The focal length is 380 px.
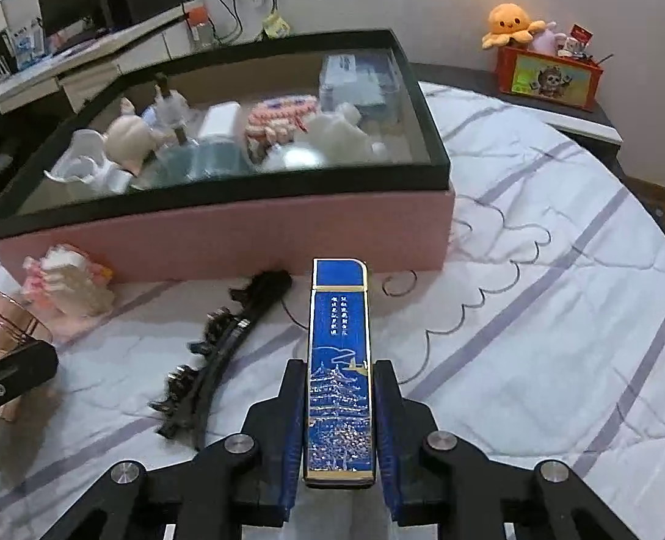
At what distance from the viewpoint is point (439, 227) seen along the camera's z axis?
159 millimetres

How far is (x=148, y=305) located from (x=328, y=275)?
0.111m

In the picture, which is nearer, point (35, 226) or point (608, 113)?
point (35, 226)

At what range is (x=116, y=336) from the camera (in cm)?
16.9

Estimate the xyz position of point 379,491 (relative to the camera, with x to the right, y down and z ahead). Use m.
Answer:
(0.016, 0.077, 0.115)

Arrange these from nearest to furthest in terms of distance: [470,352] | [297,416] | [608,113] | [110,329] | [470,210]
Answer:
[297,416] < [470,352] < [110,329] < [470,210] < [608,113]

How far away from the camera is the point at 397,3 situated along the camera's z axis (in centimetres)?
104.2

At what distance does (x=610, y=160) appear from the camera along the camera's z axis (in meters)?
0.873

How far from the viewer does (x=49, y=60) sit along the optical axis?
3.720ft

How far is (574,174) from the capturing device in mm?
215

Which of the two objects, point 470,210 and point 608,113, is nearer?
point 470,210

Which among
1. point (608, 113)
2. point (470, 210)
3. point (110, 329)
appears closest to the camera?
point (110, 329)

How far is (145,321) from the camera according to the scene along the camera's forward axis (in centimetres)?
17.5

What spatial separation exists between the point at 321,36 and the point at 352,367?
307mm

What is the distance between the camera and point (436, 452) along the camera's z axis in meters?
0.069

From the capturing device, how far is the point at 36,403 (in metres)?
0.143

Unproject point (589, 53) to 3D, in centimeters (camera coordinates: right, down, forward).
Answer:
(90.2, -77.5, 93.5)

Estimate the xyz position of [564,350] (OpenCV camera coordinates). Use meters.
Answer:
(0.101, 0.035, 0.139)

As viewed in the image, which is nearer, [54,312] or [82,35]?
[54,312]

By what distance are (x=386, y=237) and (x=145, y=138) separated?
0.212 metres

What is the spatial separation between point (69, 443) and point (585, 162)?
0.363 metres

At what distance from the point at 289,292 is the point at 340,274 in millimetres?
55

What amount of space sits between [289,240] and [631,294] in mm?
177
